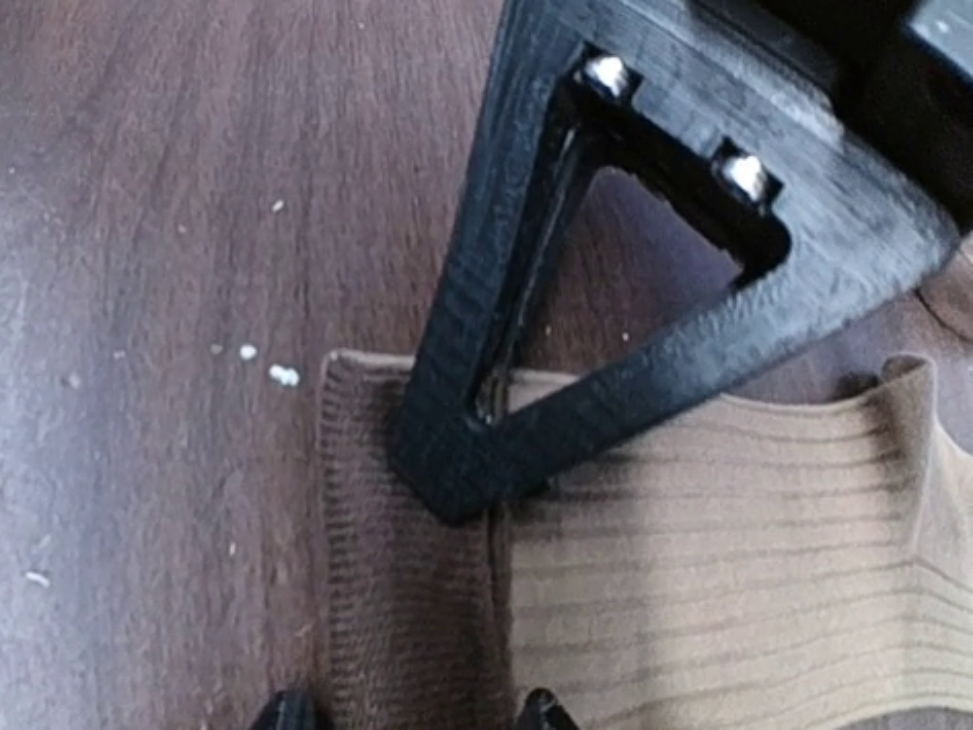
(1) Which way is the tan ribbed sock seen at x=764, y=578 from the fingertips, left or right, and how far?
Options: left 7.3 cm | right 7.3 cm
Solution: right 7.3 cm
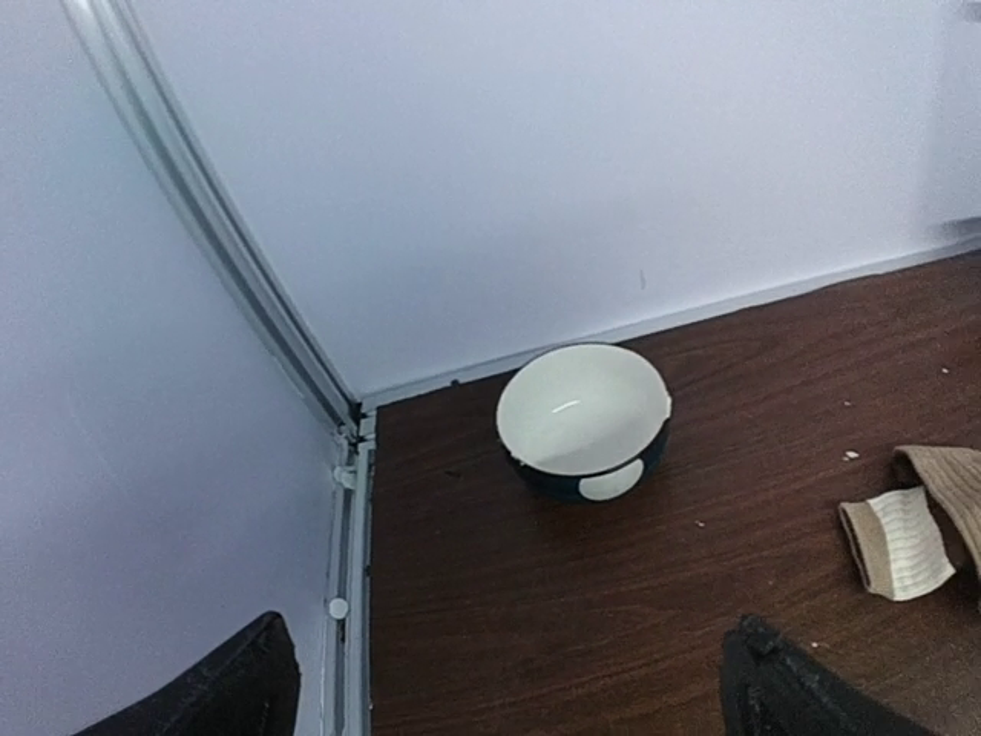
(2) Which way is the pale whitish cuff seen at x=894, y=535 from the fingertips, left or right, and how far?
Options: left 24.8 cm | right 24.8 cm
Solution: right 24.8 cm
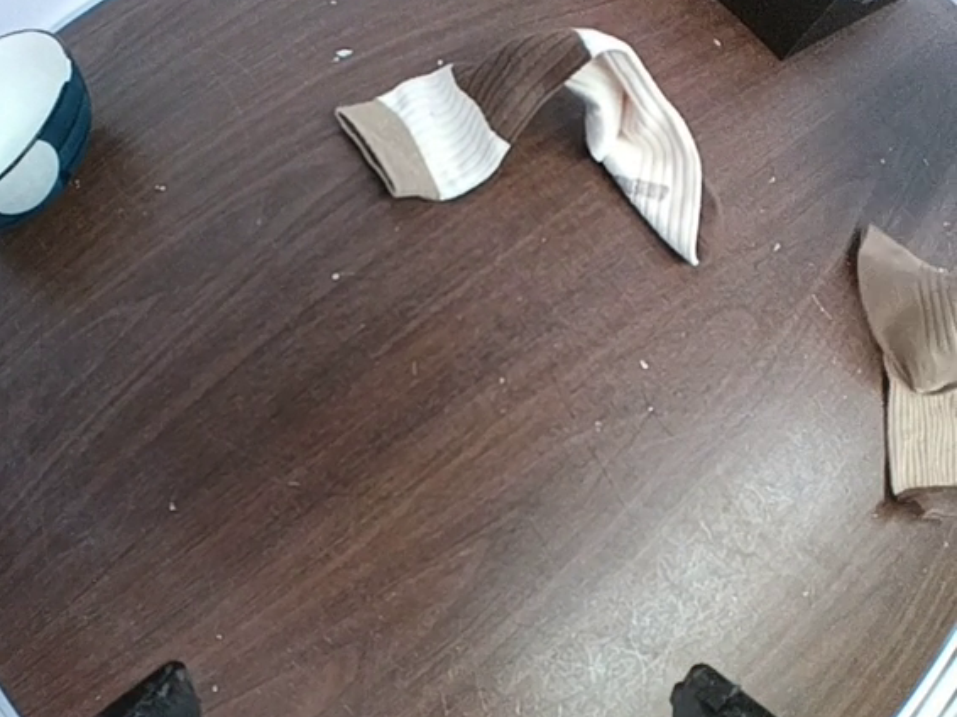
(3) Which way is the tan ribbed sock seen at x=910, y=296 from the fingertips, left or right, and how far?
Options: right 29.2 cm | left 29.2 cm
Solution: right 29.2 cm
